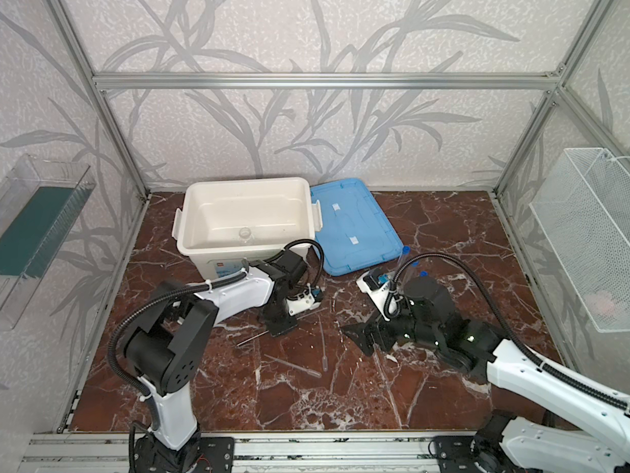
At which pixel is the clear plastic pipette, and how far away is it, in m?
(324, 363), 0.874 m
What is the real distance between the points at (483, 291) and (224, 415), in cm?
58.9
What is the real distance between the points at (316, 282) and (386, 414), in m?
0.318
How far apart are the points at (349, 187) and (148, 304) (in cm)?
87.1
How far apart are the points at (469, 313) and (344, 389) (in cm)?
38.2
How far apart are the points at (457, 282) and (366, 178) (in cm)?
44.2
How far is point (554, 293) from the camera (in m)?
1.032
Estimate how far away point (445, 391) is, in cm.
84.2
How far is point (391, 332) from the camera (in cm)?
69.1
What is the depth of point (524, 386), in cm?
51.8
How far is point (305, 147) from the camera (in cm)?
115.6
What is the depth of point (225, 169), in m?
1.222
